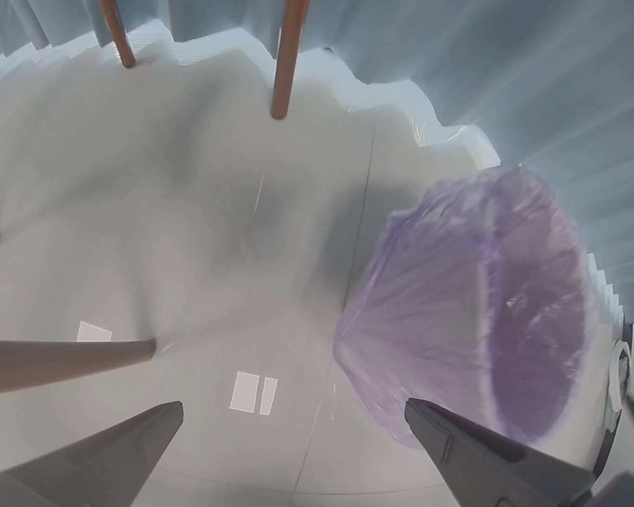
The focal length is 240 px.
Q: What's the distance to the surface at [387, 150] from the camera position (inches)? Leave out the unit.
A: 17.8
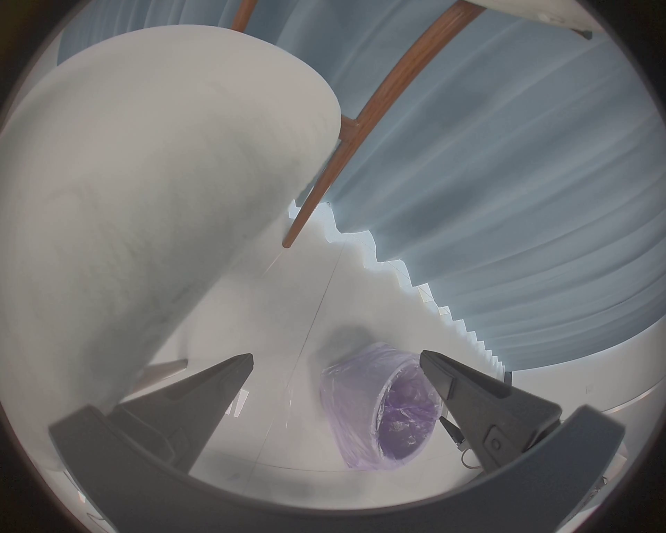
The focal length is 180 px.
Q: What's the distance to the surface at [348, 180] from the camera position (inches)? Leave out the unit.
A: 21.5
